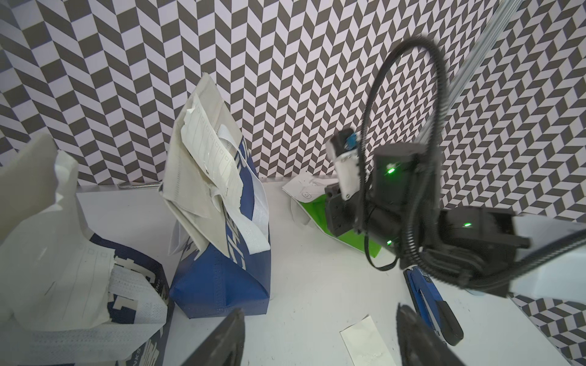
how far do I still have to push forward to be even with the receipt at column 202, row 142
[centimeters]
approximately 13.4 centimeters
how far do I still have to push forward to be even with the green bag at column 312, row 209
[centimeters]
approximately 39.1 centimeters
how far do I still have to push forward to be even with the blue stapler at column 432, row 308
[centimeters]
approximately 20.4 centimeters
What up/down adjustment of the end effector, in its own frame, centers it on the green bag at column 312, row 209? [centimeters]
17.5 centimeters down
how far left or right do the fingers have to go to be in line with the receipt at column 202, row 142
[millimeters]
104 millimeters to the left
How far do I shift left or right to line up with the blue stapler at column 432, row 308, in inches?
9.3 inches to the right
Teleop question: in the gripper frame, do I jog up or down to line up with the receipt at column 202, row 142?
up
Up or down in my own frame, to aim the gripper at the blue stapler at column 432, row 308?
down
